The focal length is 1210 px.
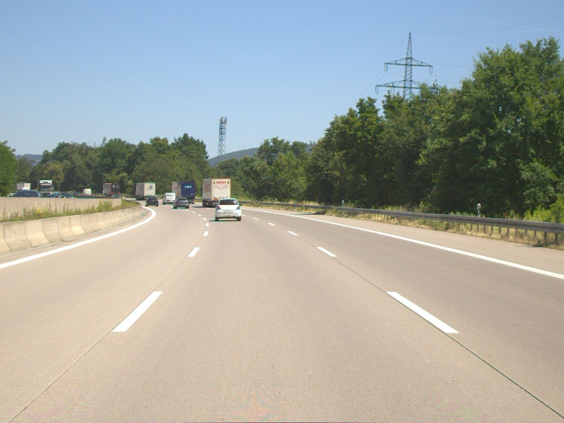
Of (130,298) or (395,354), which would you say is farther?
(130,298)

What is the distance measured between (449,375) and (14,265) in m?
18.1

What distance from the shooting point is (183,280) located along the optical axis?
22.2 m

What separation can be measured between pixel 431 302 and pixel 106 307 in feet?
15.5

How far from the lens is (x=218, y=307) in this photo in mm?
16890

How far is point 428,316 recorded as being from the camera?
51.3 ft

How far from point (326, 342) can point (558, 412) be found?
429 centimetres

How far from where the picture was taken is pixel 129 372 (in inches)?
414

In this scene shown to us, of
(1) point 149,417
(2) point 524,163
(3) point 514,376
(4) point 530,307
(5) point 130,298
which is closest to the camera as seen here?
(1) point 149,417

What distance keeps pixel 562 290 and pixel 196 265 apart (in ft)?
32.4

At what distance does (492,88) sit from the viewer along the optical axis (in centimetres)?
6840

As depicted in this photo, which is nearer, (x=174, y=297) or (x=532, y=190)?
(x=174, y=297)

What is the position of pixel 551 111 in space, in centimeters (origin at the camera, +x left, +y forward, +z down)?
(-1491, 6686, -550)

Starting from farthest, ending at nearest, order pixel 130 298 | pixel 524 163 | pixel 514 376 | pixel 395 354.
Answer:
pixel 524 163 > pixel 130 298 > pixel 395 354 > pixel 514 376

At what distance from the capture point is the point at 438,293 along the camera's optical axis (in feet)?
63.4

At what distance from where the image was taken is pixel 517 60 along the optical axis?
220ft

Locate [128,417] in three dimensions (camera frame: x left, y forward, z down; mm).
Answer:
(1060, 8353, 1416)

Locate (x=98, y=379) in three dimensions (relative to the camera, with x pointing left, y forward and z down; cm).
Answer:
(154, 1013, 140)

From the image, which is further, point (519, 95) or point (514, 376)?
point (519, 95)

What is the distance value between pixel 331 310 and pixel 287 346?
13.0ft

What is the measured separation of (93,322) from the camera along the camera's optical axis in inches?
581

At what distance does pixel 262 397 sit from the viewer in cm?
926

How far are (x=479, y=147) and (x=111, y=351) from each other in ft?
185
